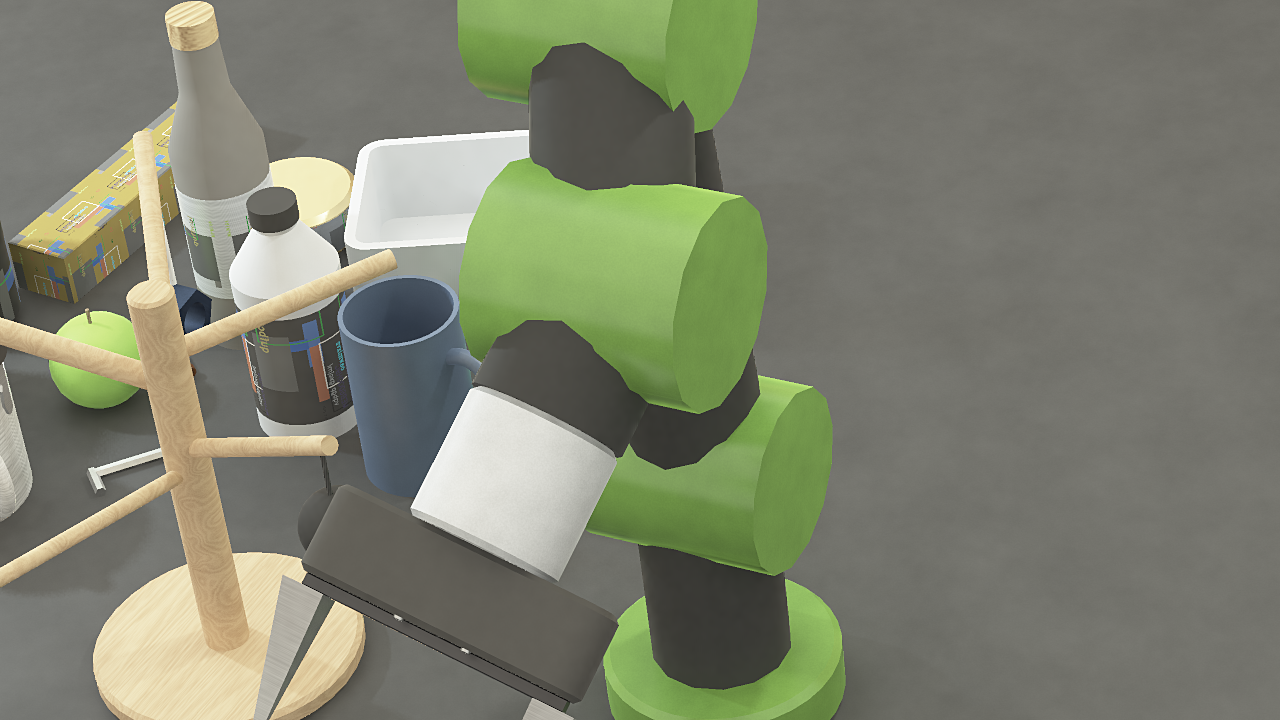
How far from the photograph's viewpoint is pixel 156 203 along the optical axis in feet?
6.68

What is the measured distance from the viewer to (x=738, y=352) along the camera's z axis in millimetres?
1666

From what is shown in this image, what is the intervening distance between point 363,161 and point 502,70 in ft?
2.22

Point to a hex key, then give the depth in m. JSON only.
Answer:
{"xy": [119, 468], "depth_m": 2.214}

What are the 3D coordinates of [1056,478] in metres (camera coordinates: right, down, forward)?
(0.243, 0.069, 2.119)

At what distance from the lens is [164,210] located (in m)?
2.43

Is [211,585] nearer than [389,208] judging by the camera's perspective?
Yes

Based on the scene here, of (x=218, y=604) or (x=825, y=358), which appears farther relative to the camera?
(x=825, y=358)

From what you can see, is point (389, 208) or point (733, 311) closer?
point (733, 311)

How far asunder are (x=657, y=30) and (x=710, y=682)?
44.5cm

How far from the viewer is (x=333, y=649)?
2041 millimetres

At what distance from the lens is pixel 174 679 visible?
2034 millimetres

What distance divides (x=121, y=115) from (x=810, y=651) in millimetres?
812

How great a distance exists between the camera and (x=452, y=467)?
162.3cm

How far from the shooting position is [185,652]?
2052 millimetres

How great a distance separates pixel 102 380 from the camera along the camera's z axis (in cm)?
223.9

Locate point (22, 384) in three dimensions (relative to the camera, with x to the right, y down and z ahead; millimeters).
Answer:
(-391, 16, 2302)

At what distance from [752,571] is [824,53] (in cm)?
69.5
